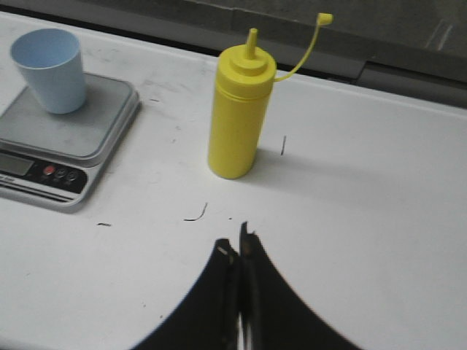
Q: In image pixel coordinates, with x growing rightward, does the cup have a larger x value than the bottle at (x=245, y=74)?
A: no
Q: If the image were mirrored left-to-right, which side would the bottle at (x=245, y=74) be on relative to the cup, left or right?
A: left
